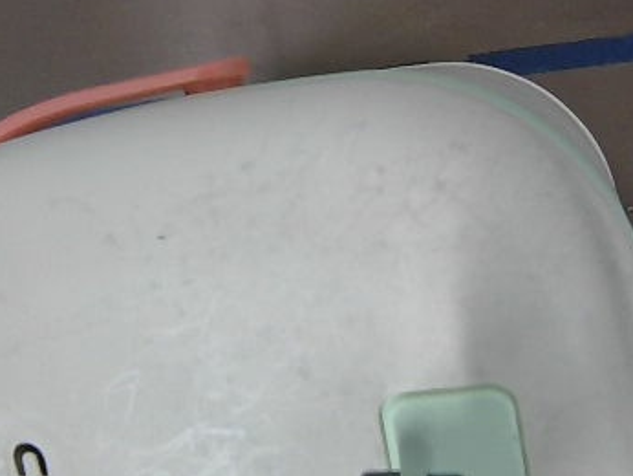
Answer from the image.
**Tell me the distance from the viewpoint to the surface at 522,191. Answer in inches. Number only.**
6.0

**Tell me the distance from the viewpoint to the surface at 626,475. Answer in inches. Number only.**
6.2

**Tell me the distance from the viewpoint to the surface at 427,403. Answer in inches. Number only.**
6.2

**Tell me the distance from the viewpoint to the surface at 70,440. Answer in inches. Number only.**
7.3

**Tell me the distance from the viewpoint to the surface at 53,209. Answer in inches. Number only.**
6.9

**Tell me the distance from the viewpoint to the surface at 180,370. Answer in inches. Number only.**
6.8

